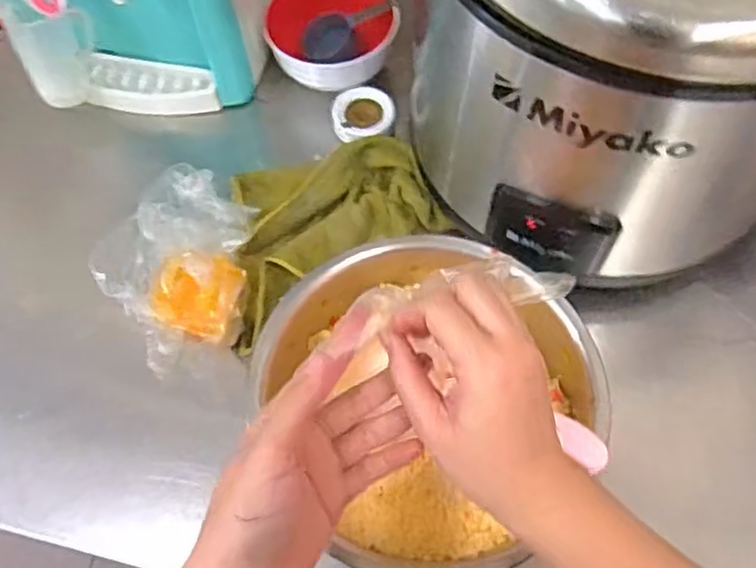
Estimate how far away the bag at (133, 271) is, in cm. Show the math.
Edge pixels: (255, 208), (151, 370)
True size ≈ 19.2 cm
Apparent size = √((255 - 151)² + (370 - 208)²) = 193 px
Focal length ≈ 700 px
Distance = focal length · true size / apparent size = 700 · 19.2 / 193 = 69.6 cm
